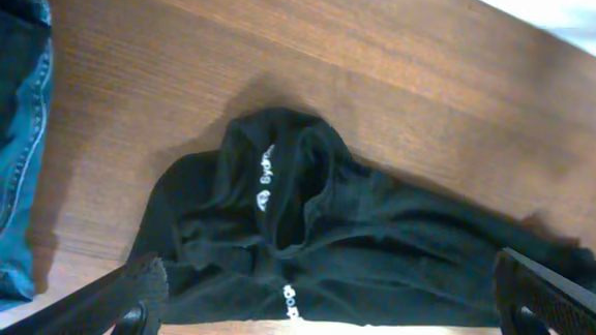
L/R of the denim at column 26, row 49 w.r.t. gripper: left
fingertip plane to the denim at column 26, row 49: 0.174 m
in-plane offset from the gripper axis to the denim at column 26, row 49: left by 0.218 m, up by 0.032 m
